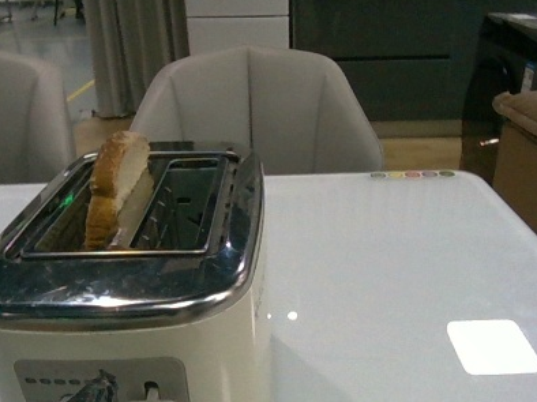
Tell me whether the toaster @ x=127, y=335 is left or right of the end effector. Left.
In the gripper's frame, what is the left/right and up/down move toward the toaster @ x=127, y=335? Left 7.4 cm / down 8.6 cm.
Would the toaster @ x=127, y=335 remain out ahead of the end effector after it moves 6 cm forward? Yes.
